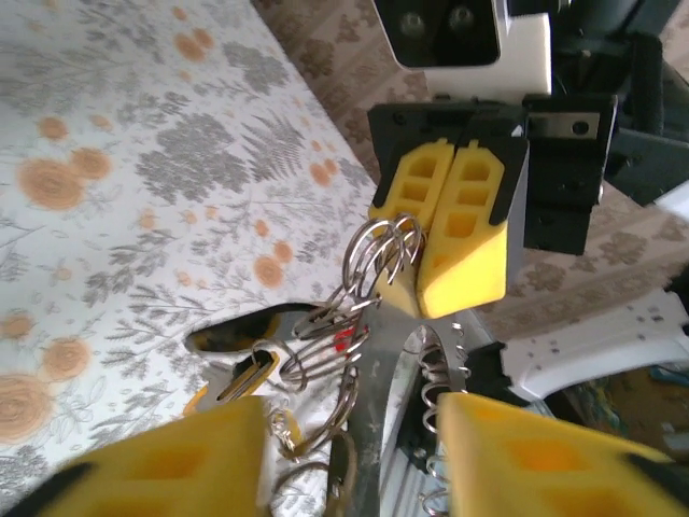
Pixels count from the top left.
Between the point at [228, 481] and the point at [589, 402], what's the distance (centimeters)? 150.3 centimetres
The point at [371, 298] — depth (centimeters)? 12.4 centimetres
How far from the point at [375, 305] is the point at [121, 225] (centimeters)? 32.4 centimetres
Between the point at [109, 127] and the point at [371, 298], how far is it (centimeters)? 38.7 centimetres
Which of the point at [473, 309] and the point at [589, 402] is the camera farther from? the point at [589, 402]
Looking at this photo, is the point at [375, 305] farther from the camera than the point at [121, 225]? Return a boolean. false
